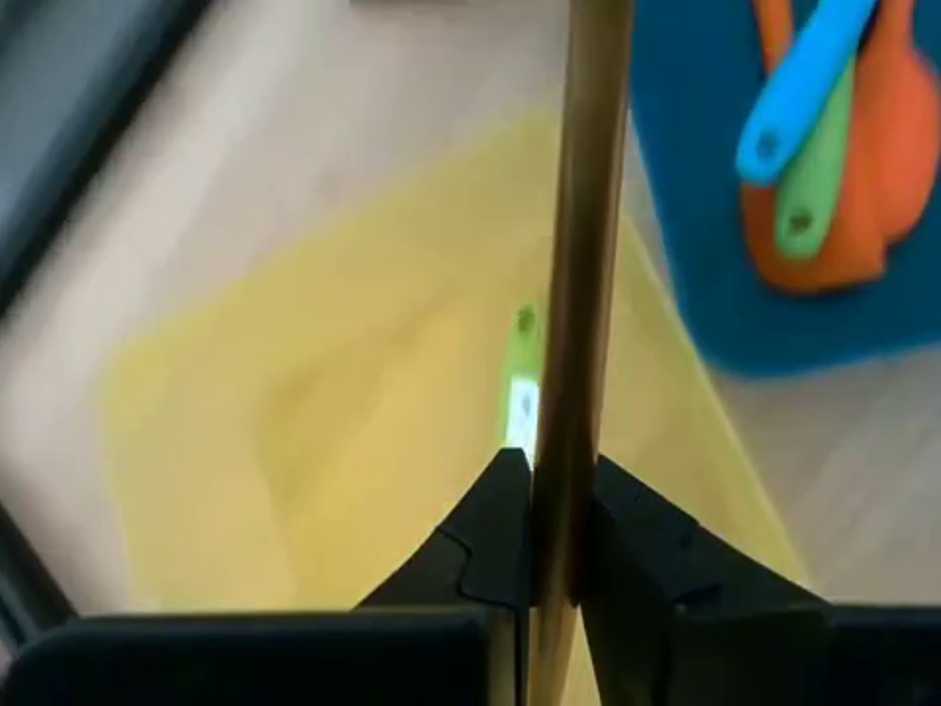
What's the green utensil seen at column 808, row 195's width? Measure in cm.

1.4

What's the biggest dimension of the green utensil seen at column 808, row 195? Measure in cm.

5.0

